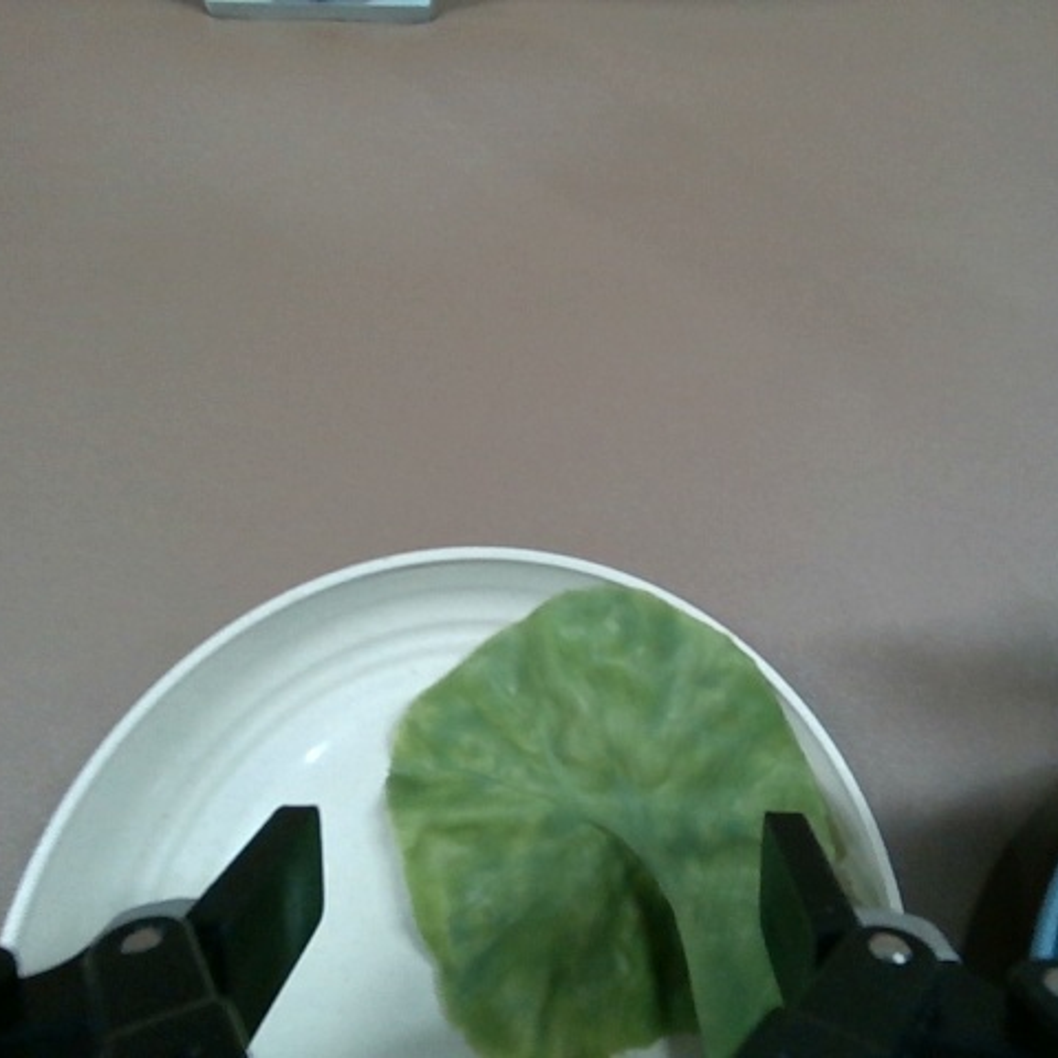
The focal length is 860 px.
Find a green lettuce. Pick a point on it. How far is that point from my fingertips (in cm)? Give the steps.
Where the fingertips would meet: at (541, 861), depth ≈ 16.4 cm
Green lettuce: at (585, 776), depth ≈ 21.3 cm
Forward = object depth - fingertip depth = 21.3 - 16.4 = 4.9 cm
Right of the fingertips ≈ 0.8 cm
Down from the fingertips ≈ -0.3 cm
Straight-line distance = sqrt(forward^2 + right^2 + down^2) = sqrt(4.9^2 + 0.8^2 + (-0.3)^2) = 5.0 cm
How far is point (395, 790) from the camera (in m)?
0.210
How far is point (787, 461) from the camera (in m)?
0.272
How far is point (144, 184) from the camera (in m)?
0.275
